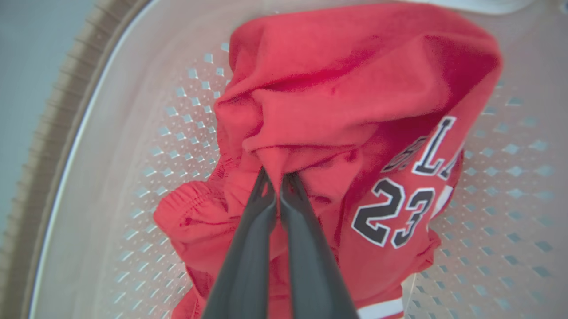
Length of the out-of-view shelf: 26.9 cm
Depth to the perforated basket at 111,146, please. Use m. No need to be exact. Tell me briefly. It's about 0.11 meters away.
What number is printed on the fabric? The number 23.
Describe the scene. A pale, perforated plastic basket holds a crumpled red garment with lettering and a number on it. Dark gripper fingers reach in from the bottom of the view and meet the fabric near the middle.
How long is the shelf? The shelf is 26.9 cm long.
